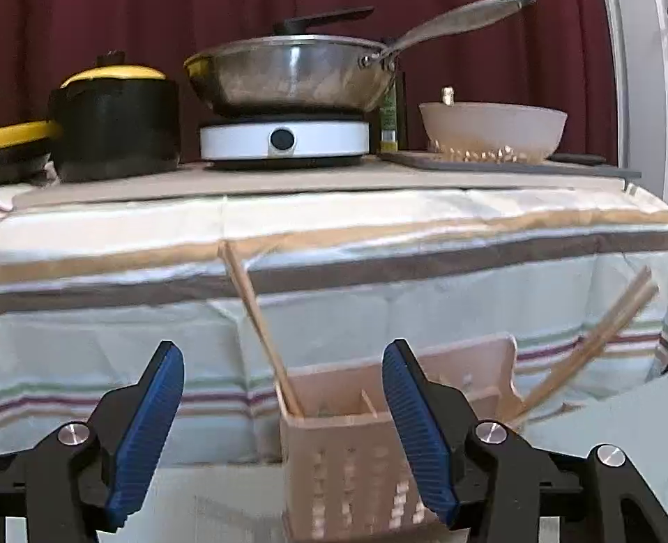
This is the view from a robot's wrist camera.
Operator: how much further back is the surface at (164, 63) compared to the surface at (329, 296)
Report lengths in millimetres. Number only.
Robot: 378
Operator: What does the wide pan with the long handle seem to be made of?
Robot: Shiny metal
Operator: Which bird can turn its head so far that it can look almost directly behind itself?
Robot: An owl can turn its head far enough to look behind itself.
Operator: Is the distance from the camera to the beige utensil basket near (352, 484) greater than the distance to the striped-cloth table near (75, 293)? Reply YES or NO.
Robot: NO
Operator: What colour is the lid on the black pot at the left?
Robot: Yellow
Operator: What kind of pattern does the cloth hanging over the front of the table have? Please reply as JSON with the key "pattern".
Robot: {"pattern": "horizontal stripes"}
